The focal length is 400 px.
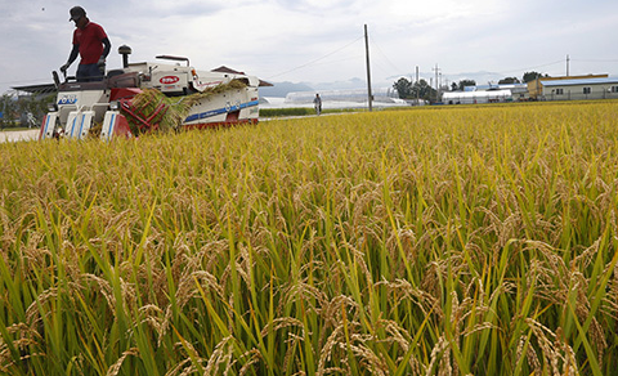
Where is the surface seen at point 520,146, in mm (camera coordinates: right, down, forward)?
(1871, -371, 3537)

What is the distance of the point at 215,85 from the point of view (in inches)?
332

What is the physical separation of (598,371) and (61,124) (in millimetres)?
8038

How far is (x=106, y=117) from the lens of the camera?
20.2ft

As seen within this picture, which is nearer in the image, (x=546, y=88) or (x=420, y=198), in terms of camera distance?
(x=420, y=198)

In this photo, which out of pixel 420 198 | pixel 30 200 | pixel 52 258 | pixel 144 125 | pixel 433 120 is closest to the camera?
pixel 52 258

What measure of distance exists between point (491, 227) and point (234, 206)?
97cm

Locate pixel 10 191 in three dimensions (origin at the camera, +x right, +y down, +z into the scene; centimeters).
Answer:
(-195, 2, 263)

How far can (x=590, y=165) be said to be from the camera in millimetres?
2156

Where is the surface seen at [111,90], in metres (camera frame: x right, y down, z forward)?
(-3.28, -1.62, 6.62)

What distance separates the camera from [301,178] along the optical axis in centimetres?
236

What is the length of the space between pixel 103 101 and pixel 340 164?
5.51 metres

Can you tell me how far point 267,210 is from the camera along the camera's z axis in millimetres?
1773

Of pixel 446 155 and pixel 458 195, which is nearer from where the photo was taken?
pixel 458 195

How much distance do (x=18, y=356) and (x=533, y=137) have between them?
167 inches

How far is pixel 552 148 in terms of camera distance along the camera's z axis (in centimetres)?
310

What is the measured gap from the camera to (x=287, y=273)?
4.11 feet

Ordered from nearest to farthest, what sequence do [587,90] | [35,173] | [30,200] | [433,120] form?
[30,200] → [35,173] → [433,120] → [587,90]

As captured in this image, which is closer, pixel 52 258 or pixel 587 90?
pixel 52 258

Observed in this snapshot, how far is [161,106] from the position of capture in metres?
6.57

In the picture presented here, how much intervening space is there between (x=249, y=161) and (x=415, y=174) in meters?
1.29

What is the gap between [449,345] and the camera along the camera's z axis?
2.49ft

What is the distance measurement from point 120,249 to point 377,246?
2.90 feet
